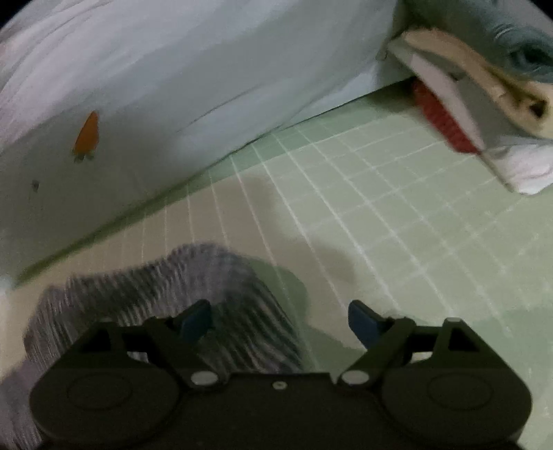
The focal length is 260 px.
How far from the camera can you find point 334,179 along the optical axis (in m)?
0.29

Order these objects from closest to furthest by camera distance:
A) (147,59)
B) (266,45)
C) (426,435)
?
1. (426,435)
2. (147,59)
3. (266,45)

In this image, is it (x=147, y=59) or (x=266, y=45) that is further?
(x=266, y=45)

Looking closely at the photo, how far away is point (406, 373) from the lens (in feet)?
0.18

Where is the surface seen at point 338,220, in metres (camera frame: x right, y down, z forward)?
(0.055, -0.022, 0.253)

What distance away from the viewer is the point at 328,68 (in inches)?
12.43

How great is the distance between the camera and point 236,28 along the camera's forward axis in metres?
0.21

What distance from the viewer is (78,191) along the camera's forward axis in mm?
301

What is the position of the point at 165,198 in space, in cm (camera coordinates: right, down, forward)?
(-17.5, -6.6, 35.1)

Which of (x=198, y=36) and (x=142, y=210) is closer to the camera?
(x=198, y=36)

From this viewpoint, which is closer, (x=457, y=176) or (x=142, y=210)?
(x=457, y=176)

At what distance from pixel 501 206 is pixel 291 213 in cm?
24.4

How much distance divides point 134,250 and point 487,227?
414 mm

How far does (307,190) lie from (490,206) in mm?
214

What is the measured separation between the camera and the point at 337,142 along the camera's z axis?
0.33 m

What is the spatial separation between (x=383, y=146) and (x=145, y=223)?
0.34 metres

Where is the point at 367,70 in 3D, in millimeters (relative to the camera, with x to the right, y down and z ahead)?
(140, -285, 340)

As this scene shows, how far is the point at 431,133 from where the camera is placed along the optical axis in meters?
0.30

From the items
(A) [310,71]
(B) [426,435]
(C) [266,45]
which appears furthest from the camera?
(A) [310,71]

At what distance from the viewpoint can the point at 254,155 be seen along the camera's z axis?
1.165ft

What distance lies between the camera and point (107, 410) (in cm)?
3.7

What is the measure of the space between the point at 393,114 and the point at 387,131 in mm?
53

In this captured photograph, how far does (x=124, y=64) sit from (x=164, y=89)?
0.06m
